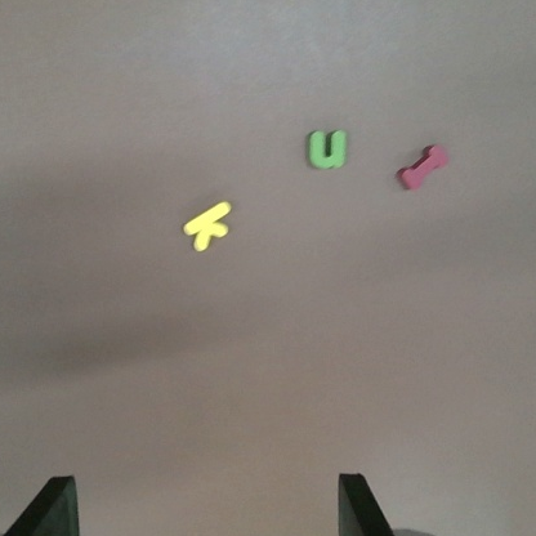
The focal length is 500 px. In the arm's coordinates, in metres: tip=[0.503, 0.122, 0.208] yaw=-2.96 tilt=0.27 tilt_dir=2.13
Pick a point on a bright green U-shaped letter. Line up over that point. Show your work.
Bright green U-shaped letter: pixel (325, 150)
Spot straight below the gripper: (192, 280)
Error right in the image ≈ 0.095 m
Error up in the image ≈ 0.089 m
Image right, in the arm's axes = (cos(yaw), sin(yaw)) = (cos(-2.96), sin(-2.96)) = (-0.984, -0.181)
Image up, in the arm's axes = (-sin(yaw), cos(yaw)) = (0.181, -0.984)
Move = error right × image right + error up × image up = 0.095 × (-0.984, -0.181) + 0.089 × (0.181, -0.984) = (-0.077, -0.105) m
Goal = tip + move = (0.503, 0.122) + (-0.077, -0.105) = (0.426, 0.017) m
Length of the move = √((-0.077)² + (-0.105)²) = 0.130 m
Lined up before moving (within 0.02 m)? 0.130 ≥ 0.02, so no
